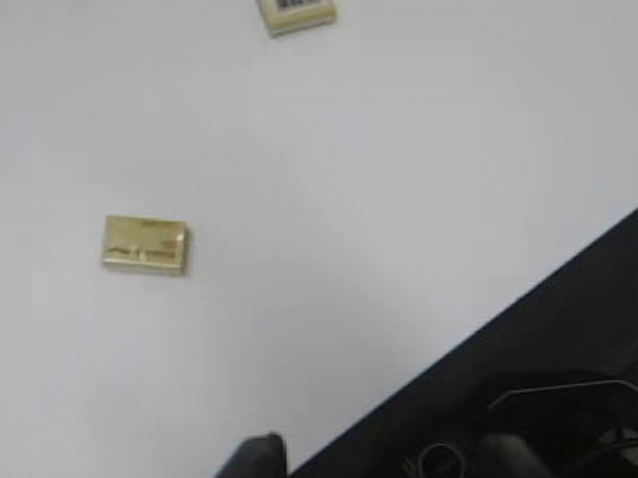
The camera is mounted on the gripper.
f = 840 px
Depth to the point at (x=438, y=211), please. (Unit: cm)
37.0 centimeters
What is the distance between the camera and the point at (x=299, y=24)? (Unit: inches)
14.9 inches
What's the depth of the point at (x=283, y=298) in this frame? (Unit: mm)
354 millimeters
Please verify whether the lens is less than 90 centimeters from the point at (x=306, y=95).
yes
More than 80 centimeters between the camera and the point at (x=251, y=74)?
no
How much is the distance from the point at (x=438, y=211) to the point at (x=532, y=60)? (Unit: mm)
87 millimeters
